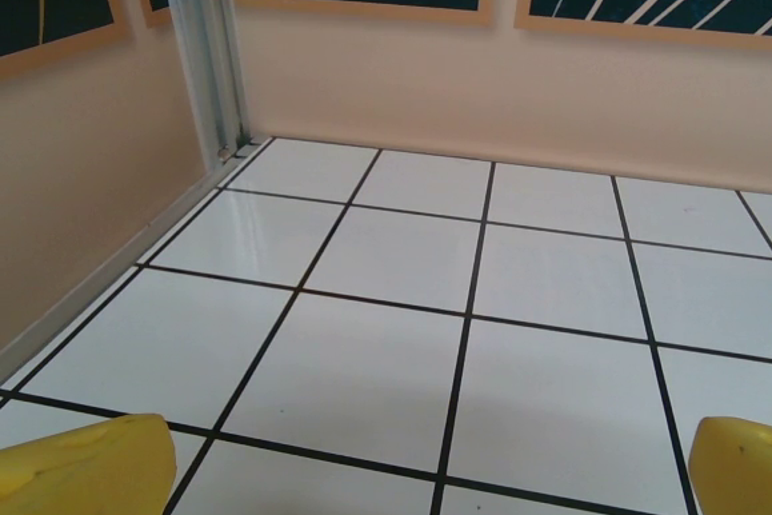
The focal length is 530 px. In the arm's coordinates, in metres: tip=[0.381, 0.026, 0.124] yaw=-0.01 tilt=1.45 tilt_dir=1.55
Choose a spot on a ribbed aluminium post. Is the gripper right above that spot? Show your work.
Ribbed aluminium post: pixel (200, 40)
Going straight down, the gripper lands: below the image
Offset right in the image ≈ -0.190 m
Offset up in the image ≈ 0.406 m
Image right, in the arm's axes = (cos(yaw), sin(yaw)) = (cos(-0.01), sin(-0.01)) = (1.000, -0.010)
Image up, in the arm's axes = (-sin(yaw), cos(yaw)) = (0.010, 1.000)
Move = offset right × image right + offset up × image up = -0.190 × (1.000, -0.010) + 0.406 × (0.010, 1.000) = (-0.186, 0.408) m
New position = tip + move = (0.381, 0.026) + (-0.186, 0.408) = (0.195, 0.434) m
Length of the move = √((-0.186)² + 0.408²) = 0.448 m
Lined up (within 0.02 m)? 0.448 ≥ 0.02, so no
